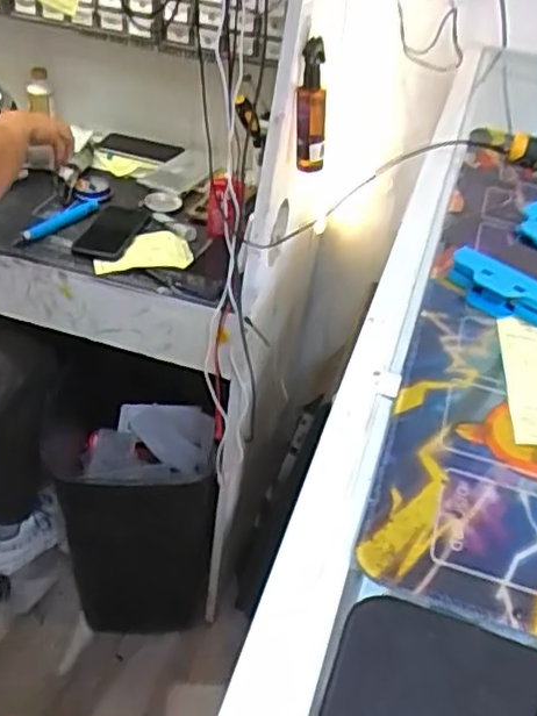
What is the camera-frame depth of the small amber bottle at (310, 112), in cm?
97.8
